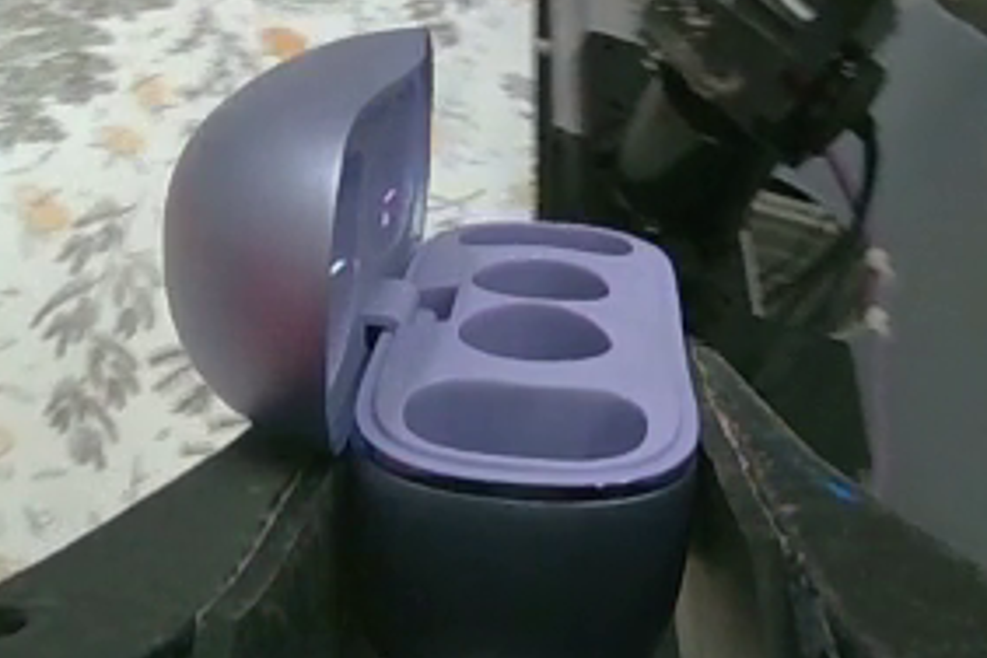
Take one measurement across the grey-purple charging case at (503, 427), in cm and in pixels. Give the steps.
True size ≈ 5.4 cm
Opposite edges: (273, 68), (649, 654)
Size in the image = sqrt((649 - 273)^2 + (654 - 68)^2) = 696 px
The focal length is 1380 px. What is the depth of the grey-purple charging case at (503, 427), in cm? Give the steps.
Depth = focal length * true size / size in the image = 1380 * 5.4 / 696 = 10.7 cm
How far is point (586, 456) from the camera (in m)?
0.107
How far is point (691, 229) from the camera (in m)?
0.555
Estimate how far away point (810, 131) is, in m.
0.495
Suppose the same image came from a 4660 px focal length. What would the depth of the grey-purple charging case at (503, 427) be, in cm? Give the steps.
Depth = focal length * true size / size in the image = 4660 * 5.4 / 696 = 36.2 cm
